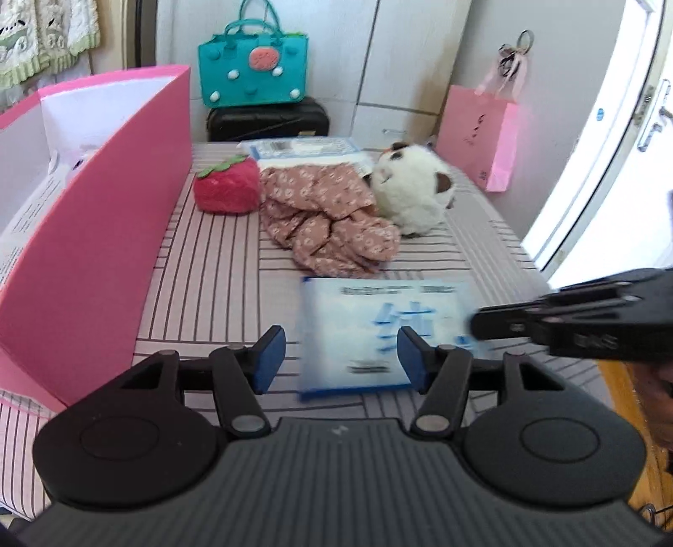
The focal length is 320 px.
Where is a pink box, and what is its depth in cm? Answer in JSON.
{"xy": [84, 253], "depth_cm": 9.6}
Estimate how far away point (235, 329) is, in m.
0.177
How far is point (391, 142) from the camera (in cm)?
112.9
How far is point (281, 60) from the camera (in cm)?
68.3
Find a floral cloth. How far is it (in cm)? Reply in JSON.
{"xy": [328, 223], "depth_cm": 21.5}
